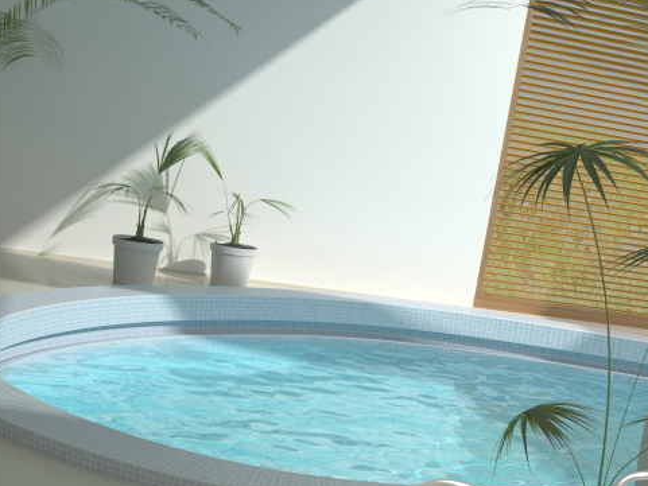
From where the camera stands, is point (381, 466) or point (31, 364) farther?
point (31, 364)

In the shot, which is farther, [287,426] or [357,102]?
[357,102]

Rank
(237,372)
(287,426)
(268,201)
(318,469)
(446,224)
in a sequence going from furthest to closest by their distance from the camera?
(446,224), (268,201), (237,372), (287,426), (318,469)

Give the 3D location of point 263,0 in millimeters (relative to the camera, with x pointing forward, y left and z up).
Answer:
(10682, 520, 2098)

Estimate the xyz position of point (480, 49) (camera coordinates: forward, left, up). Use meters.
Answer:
(11.15, -1.44, 1.78)

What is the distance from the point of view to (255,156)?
1085 cm

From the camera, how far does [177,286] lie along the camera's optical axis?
959 cm

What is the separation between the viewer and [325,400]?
314 inches

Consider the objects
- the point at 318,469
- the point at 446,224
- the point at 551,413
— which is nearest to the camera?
the point at 551,413

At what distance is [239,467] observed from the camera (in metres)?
5.08

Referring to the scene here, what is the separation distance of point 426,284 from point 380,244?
61 cm

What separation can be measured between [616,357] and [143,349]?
14.7ft

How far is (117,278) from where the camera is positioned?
974 centimetres

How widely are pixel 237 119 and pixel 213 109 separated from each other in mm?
228

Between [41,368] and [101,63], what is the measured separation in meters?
3.66

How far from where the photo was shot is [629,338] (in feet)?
35.2

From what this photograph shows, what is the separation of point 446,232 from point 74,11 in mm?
3852

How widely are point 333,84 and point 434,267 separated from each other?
196 centimetres

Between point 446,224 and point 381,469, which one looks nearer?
point 381,469

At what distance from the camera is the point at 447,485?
10.2 feet

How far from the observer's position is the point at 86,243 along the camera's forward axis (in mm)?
10651

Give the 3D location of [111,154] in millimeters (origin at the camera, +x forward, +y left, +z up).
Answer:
(10587, 1842, 760)

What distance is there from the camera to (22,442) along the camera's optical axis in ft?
17.0
